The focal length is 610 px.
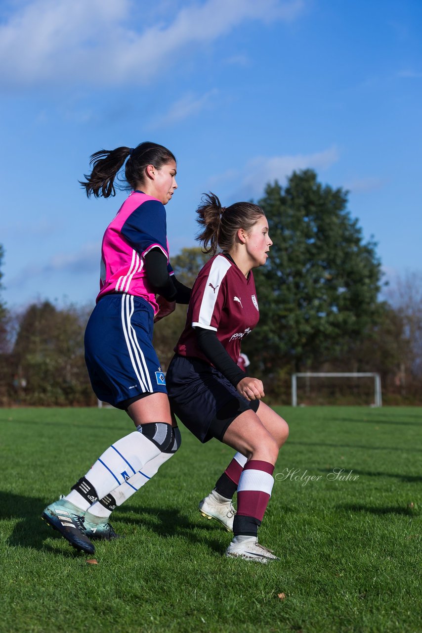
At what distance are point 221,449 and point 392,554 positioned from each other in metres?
7.39

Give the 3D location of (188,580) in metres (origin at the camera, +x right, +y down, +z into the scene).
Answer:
(-0.11, 1.24, 2.88)

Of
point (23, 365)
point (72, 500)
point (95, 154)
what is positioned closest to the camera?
point (72, 500)

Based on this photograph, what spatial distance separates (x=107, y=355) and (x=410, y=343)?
117ft

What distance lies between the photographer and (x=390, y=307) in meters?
38.2

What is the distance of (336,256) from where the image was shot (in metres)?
36.0

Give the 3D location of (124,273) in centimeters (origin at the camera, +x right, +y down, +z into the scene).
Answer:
(-47, -24, 334)

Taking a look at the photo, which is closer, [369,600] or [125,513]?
[369,600]

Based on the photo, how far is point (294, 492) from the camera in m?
5.75

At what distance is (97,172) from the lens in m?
3.80

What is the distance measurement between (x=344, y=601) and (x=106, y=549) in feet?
4.83

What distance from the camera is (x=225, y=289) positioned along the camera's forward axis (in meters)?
3.42

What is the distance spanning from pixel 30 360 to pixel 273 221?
16.2 meters

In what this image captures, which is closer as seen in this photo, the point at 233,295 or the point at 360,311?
the point at 233,295

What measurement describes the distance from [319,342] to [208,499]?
3171 centimetres

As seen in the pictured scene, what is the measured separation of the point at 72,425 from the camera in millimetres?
16109

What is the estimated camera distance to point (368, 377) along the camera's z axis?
109ft

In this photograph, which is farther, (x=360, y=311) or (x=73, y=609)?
(x=360, y=311)

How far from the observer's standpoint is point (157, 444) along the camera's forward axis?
3.20 m

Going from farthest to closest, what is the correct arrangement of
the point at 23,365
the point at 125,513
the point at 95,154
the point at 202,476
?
the point at 23,365 → the point at 202,476 → the point at 125,513 → the point at 95,154

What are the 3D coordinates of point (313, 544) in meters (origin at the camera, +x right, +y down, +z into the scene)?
(0.60, 1.34, 3.59)

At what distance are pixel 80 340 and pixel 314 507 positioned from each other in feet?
93.4

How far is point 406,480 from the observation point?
659 centimetres
